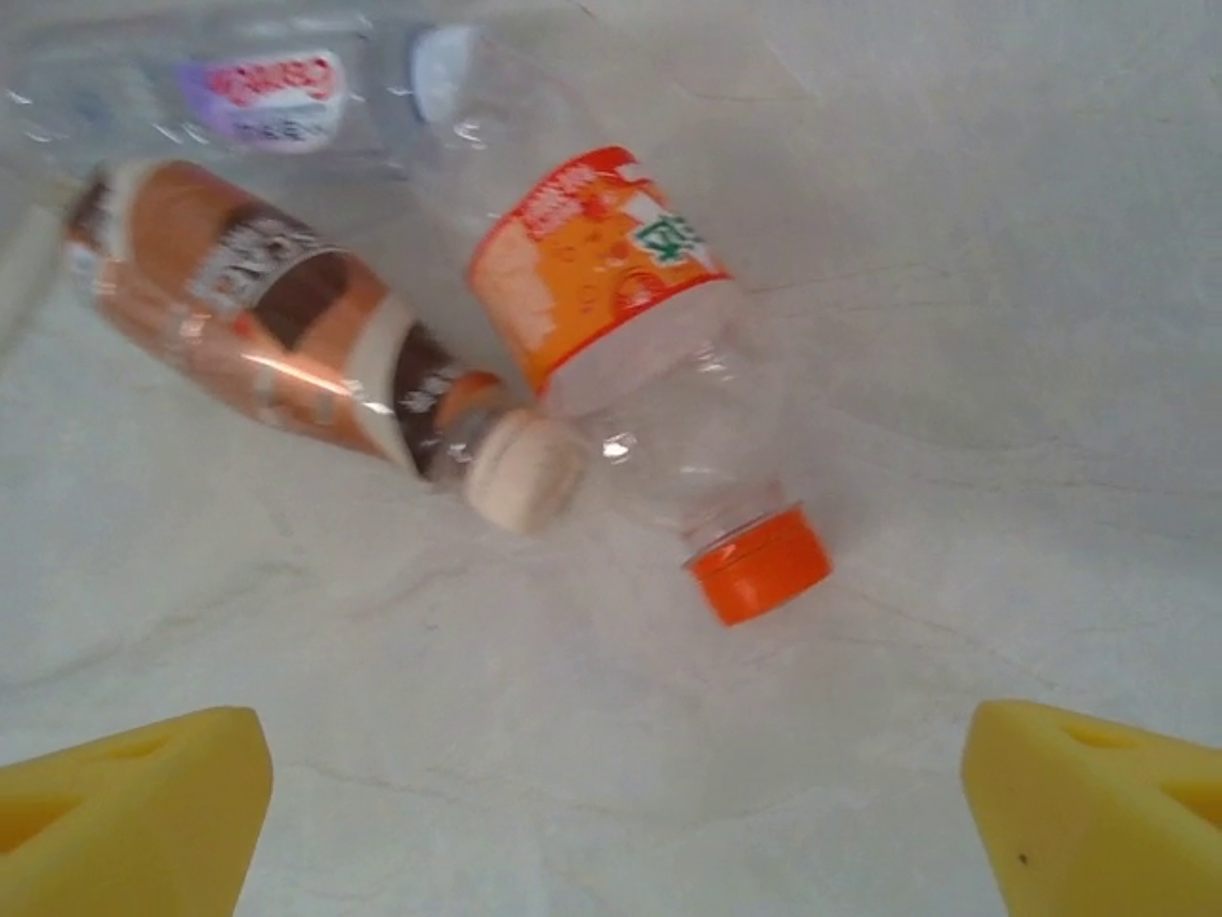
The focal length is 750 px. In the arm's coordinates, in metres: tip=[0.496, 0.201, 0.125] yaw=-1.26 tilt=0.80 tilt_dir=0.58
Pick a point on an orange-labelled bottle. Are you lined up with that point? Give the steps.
Orange-labelled bottle: at (621, 335)
Going straight down, the gripper lands at: (725, 721)
Offset right in the image ≈ -0.011 m
Offset up in the image ≈ 0.083 m
Image right, in the arm's axes = (cos(yaw), sin(yaw)) = (cos(-1.26), sin(-1.26)) = (0.306, -0.952)
Image up, in the arm's axes = (-sin(yaw), cos(yaw)) = (0.952, 0.306)
Move = offset right × image right + offset up × image up = -0.011 × (0.306, -0.952) + 0.083 × (0.952, 0.306) = (0.076, 0.036) m
New position = tip + move = (0.496, 0.201) + (0.076, 0.036) = (0.572, 0.237) m
Length of the move = √(0.076² + 0.036²) = 0.084 m
Lined up (within 0.02 m)? 0.084 ≥ 0.02, so no
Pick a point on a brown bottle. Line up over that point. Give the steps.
Brown bottle: at (287, 344)
Going straight down, the gripper lands at: (725, 721)
Offset right in the image ≈ -0.102 m
Offset up in the image ≈ 0.095 m
Image right, in the arm's axes = (cos(yaw), sin(yaw)) = (cos(-1.26), sin(-1.26)) = (0.306, -0.952)
Image up, in the arm's axes = (-sin(yaw), cos(yaw)) = (0.952, 0.306)
Move = offset right × image right + offset up × image up = -0.102 × (0.306, -0.952) + 0.095 × (0.952, 0.306) = (0.059, 0.126) m
New position = tip + move = (0.496, 0.201) + (0.059, 0.126) = (0.555, 0.327) m
Length of the move = √(0.059² + 0.126²) = 0.139 m
Lined up to begin with (within 0.02 m)? 0.139 ≥ 0.02, so no
